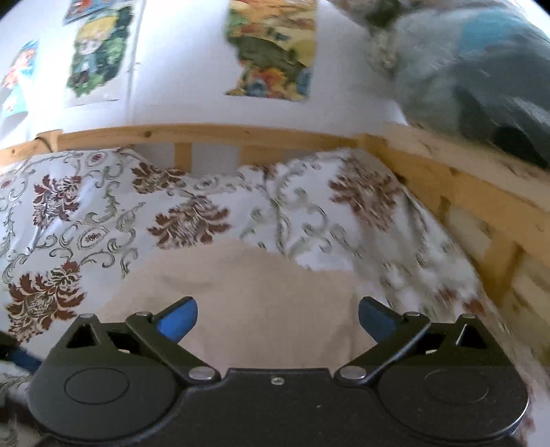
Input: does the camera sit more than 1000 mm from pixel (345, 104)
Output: No.
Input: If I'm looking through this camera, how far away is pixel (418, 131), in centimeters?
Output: 49.8 cm.
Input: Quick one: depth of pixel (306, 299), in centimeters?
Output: 27.7 cm.
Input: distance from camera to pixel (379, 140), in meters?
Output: 0.650 m.
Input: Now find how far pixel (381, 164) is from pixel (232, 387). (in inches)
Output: 23.4 in.
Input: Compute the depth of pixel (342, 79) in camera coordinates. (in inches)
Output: 25.6 in.
